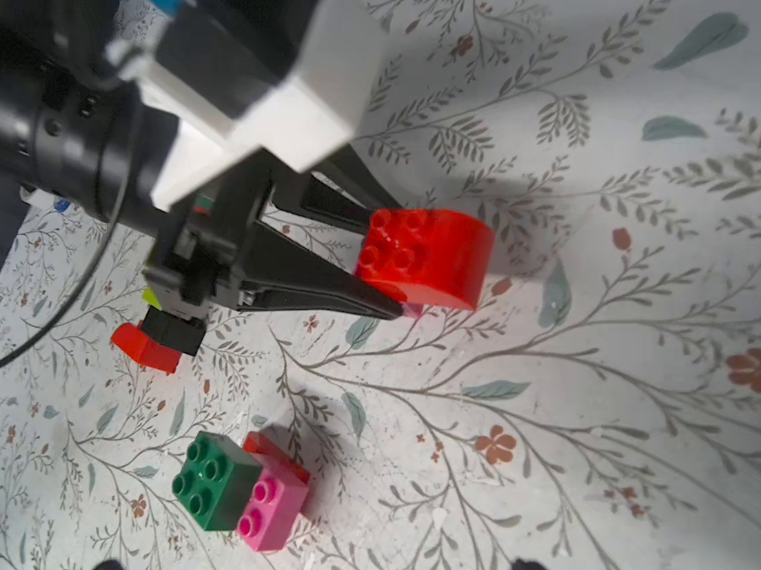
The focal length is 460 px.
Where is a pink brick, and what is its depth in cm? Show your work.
Position in the image: (272, 509)
Edges: (249, 499), (297, 514)
Size in the image = √((297 − 249)² + (514 − 499)²) = 50 px
Real size ≈ 2.4 cm
Depth = focal length × real size / size in the image = 460 × 2.4 / 50 = 22.1 cm
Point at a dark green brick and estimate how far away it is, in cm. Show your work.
Position in the image: (217, 478)
Edges: (182, 468), (249, 498)
Size in the image = √((249 − 182)² + (498 − 468)²) = 73 px
Real size ≈ 3.6 cm
Depth = focal length × real size / size in the image = 460 × 3.6 / 73 = 22.7 cm
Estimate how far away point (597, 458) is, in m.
0.178
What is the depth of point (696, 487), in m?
0.159
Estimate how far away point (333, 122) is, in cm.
11.2
